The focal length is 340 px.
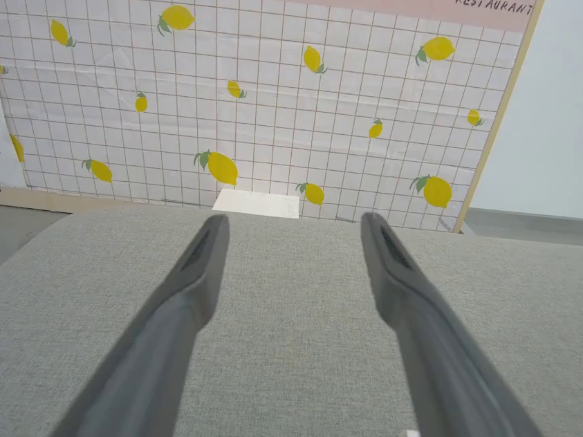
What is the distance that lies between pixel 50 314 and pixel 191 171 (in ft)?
2.123

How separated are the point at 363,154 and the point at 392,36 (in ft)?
0.871

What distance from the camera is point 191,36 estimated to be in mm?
705

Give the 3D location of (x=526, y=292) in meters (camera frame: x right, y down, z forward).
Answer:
(0.227, 0.071, 0.335)

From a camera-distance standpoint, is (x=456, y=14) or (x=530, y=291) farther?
(x=456, y=14)

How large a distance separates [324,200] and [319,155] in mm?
126

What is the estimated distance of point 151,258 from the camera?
0.325 metres

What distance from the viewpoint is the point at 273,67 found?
736mm

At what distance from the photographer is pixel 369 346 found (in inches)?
10.19

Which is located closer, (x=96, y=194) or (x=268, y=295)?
(x=268, y=295)

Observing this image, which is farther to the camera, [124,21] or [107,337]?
[124,21]

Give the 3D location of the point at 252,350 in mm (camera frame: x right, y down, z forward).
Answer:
(-28, 93, 245)

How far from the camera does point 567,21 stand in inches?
31.85

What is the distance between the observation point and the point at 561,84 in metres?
0.887

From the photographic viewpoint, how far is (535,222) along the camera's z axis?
110.5cm

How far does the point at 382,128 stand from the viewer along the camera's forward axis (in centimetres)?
79.9

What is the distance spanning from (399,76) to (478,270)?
20.92 inches

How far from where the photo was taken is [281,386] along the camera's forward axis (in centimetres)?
22.5

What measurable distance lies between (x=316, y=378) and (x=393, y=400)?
0.051 metres

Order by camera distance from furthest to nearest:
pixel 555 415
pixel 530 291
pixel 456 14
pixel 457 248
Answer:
pixel 456 14
pixel 457 248
pixel 530 291
pixel 555 415

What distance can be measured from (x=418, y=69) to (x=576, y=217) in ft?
2.637

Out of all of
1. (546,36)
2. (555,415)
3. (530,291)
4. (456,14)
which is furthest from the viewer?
(546,36)

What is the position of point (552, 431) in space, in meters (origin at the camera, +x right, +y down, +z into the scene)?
(0.163, 0.133, 0.215)
